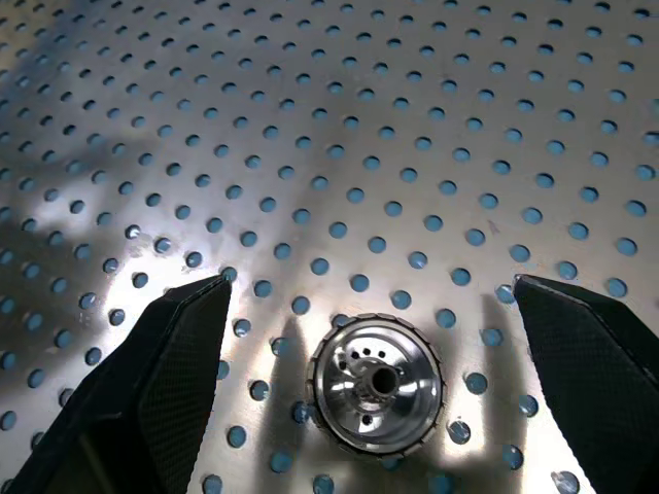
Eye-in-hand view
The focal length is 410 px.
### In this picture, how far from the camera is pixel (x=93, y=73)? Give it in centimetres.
22.1 cm

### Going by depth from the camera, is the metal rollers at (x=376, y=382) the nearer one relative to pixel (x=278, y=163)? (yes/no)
yes

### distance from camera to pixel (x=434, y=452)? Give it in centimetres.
13.1 cm

